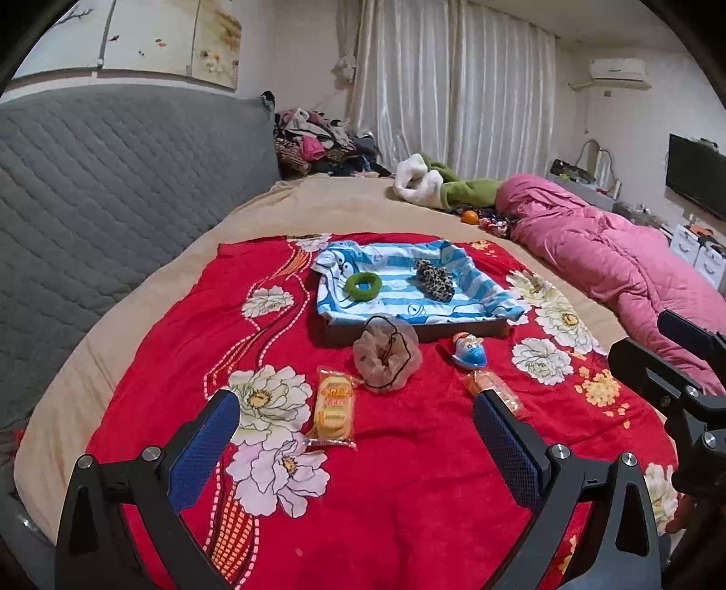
pixel of the snack pack ... 335,409
nearer of the spot at 479,121 and the spot at 535,390 ... The spot at 535,390
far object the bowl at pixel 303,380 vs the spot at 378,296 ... Not found
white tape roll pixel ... Not in frame
